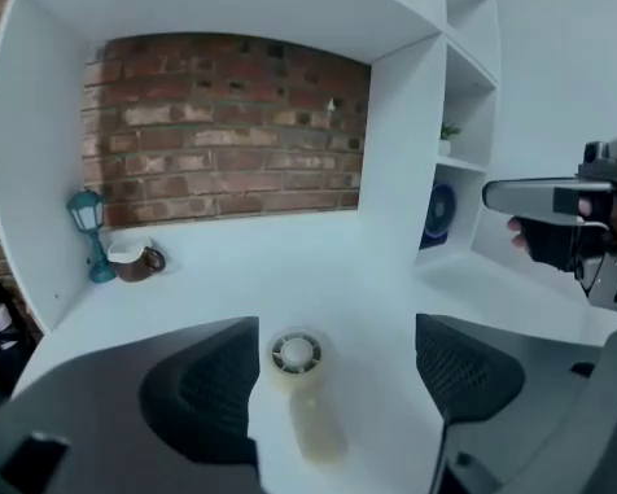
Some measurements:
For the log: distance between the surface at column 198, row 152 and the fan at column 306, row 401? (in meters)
0.553 meters

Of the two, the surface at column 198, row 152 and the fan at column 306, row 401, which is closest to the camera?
the fan at column 306, row 401

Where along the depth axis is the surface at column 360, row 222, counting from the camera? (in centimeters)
57.2 centimeters

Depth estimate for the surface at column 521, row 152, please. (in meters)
0.296 meters

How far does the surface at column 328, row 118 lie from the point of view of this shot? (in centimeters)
51.1 centimeters

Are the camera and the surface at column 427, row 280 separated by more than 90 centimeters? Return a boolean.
false

